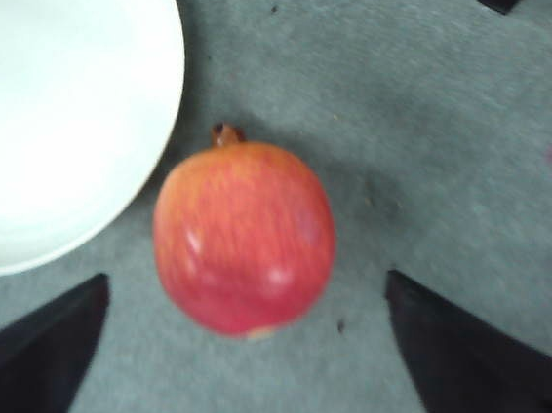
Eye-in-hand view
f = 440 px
What's the range from the camera to the pomegranate?
A. 15.2 cm B. 31.6 cm C. 65.7 cm D. 7.3 cm
=> A.
the pomegranate, width
A. 3.9 cm B. 7.3 cm C. 13.6 cm D. 25.6 cm
=> B.
how far away is the white plate at (57, 43) from the pomegranate at (245, 233)
A. 16.4 cm B. 8.3 cm
=> A.
